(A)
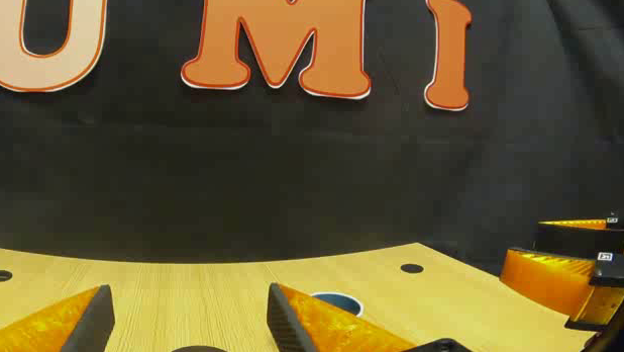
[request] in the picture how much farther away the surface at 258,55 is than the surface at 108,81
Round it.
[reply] Approx. 9 cm
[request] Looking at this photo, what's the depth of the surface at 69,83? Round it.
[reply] Approx. 41 cm
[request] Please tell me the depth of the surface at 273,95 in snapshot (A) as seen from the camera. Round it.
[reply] Approx. 58 cm
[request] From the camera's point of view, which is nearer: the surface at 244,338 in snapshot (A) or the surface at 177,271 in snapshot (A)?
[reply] The surface at 244,338 in snapshot (A)
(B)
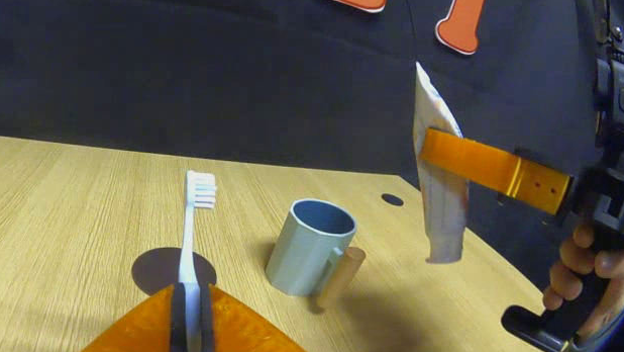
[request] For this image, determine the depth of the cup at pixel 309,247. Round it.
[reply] Approx. 32 cm
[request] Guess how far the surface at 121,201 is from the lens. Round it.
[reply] Approx. 39 cm
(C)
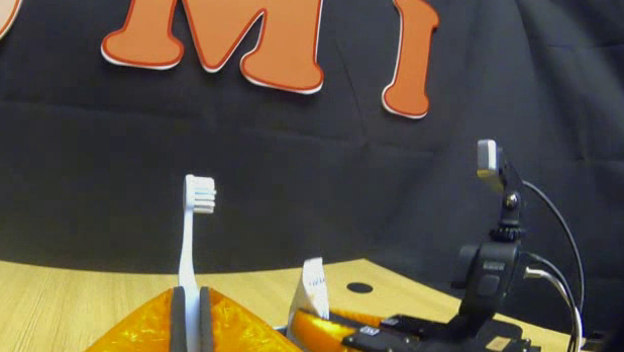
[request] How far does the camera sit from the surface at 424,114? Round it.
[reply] Approx. 76 cm
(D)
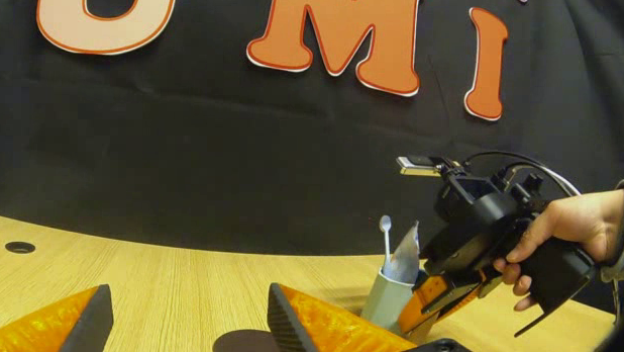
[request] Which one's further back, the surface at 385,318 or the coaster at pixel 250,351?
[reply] The surface at 385,318
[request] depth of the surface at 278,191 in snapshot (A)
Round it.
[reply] Approx. 63 cm
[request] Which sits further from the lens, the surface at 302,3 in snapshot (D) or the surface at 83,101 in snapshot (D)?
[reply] The surface at 302,3 in snapshot (D)
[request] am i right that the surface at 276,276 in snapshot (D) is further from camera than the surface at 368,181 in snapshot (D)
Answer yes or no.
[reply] No
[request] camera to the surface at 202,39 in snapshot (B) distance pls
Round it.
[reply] Approx. 47 cm
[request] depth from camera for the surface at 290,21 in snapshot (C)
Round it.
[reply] Approx. 51 cm
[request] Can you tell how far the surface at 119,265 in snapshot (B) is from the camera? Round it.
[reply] Approx. 29 cm
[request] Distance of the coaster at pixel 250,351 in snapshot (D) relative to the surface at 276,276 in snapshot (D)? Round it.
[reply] Approx. 22 cm
